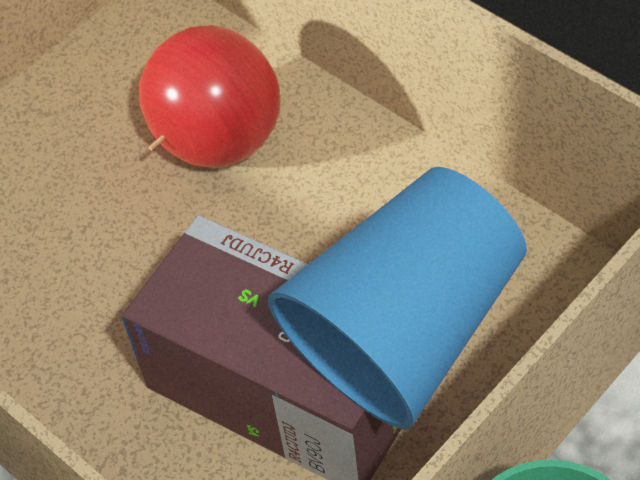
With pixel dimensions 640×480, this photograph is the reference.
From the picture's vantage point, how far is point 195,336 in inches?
25.54

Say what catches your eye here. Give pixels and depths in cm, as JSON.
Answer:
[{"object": "cup", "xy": [402, 293], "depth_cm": 56.3}]

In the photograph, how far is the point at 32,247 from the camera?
2.537 ft

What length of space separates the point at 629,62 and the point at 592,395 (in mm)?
592

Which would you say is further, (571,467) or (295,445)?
(295,445)

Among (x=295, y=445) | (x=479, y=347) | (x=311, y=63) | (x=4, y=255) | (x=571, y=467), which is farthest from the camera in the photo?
(x=311, y=63)

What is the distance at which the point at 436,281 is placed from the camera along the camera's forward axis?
569 mm

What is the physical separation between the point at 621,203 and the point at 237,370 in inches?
8.58

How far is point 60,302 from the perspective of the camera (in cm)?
75.1

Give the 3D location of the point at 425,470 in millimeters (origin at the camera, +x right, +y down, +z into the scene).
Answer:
(41, 91, 552)

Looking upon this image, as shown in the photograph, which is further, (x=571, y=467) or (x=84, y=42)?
(x=84, y=42)

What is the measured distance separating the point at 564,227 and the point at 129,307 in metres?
0.24

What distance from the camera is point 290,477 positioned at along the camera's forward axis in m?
0.68

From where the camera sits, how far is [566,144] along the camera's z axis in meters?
0.71

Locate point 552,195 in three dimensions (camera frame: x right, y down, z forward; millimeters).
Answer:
(124, -24, 750)

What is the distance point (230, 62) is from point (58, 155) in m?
0.13

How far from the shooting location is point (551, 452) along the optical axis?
2.234ft

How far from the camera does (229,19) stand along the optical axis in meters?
0.86
